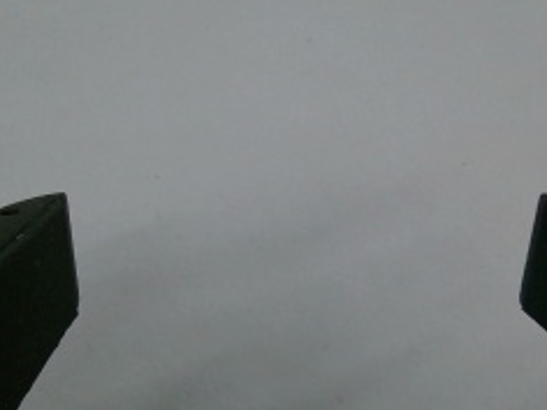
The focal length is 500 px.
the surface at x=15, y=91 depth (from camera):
168 mm
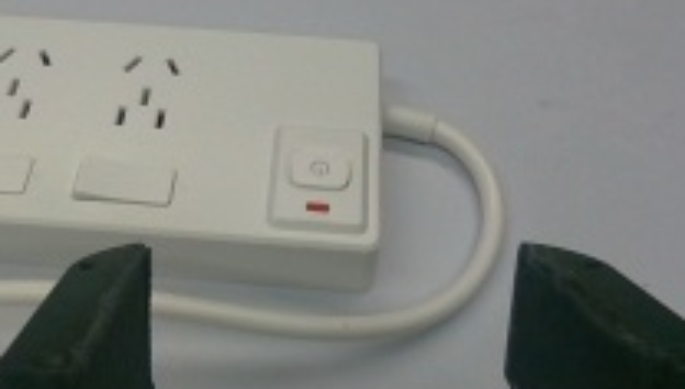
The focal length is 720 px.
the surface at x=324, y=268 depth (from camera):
215 mm
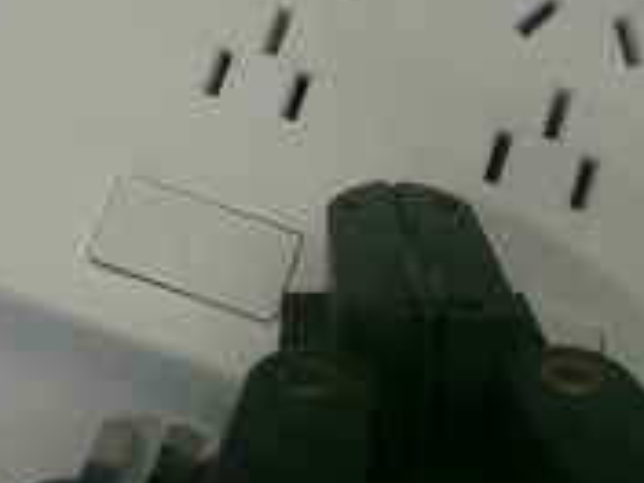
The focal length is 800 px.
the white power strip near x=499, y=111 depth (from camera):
118 mm
